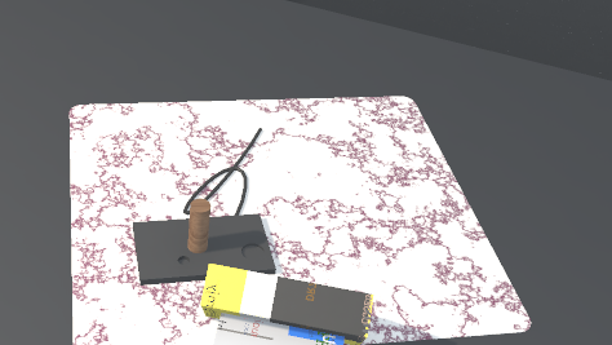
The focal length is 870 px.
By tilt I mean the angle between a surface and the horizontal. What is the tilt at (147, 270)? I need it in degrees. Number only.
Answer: 0
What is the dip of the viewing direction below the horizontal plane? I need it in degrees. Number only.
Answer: 39
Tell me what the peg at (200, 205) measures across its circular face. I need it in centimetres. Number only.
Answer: 2.0
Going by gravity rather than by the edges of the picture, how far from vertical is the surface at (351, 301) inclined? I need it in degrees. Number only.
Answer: 57
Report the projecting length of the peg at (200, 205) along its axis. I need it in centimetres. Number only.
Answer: 5.7
